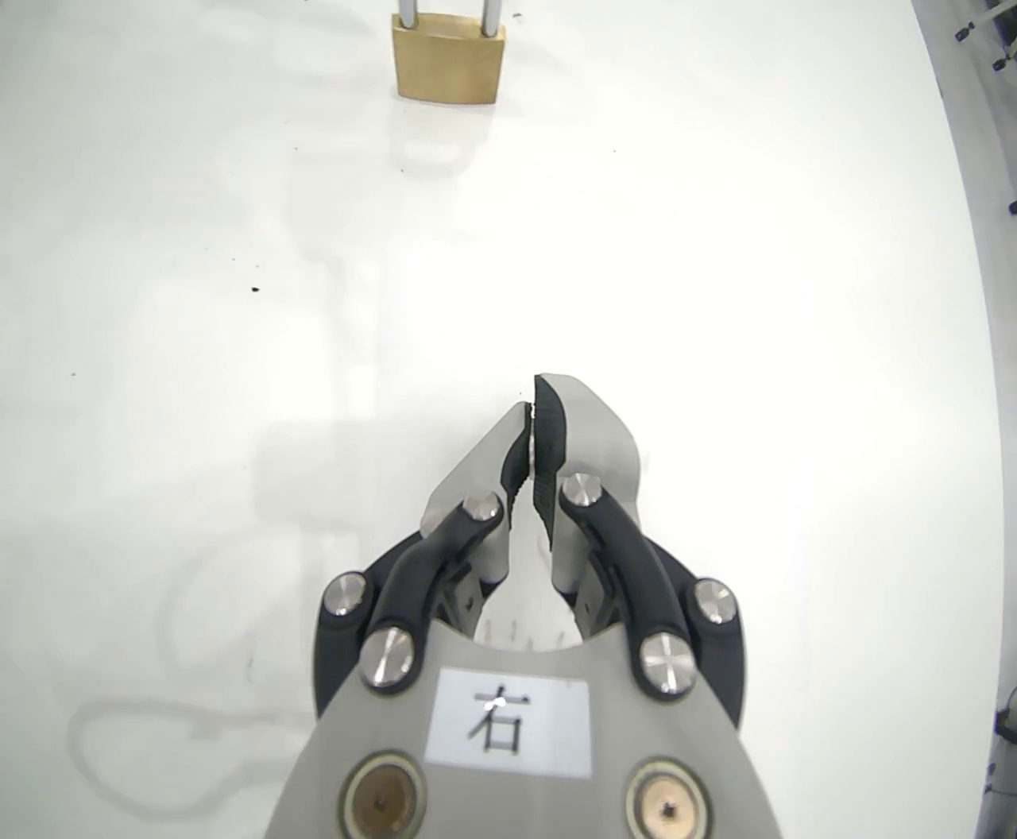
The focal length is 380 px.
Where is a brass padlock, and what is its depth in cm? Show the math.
Location: (447, 67)
Edges: (393, 52), (503, 52)
Apparent size = 503 − 393 = 110 px
Actual size ≈ 4.5 cm
Depth = focal length × actual size / apparent size = 380 × 4.5 / 110 = 15.5 cm
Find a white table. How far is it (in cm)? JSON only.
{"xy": [753, 237], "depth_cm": 19.5}
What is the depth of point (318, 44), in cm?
16.2
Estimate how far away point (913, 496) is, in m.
0.20
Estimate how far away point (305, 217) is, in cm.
15.1
